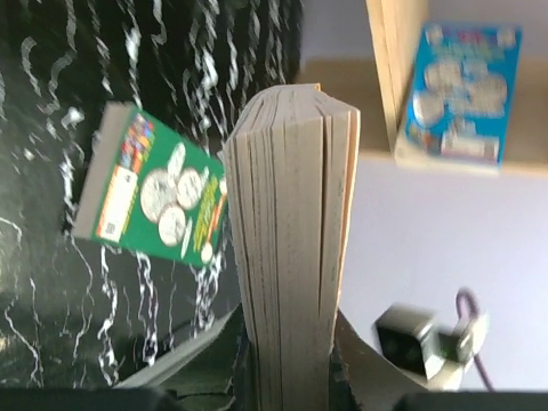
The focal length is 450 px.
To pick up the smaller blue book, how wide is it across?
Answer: 4.9 inches
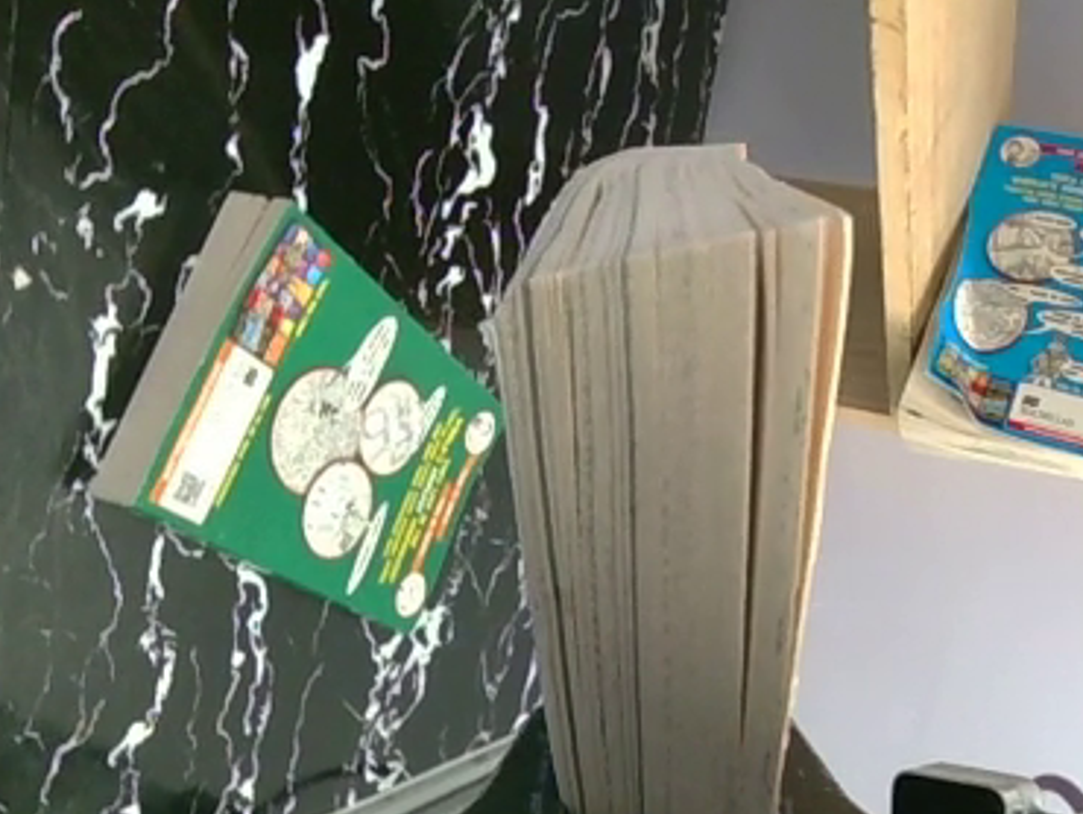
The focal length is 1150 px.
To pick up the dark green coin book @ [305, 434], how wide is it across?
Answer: 5.1 inches
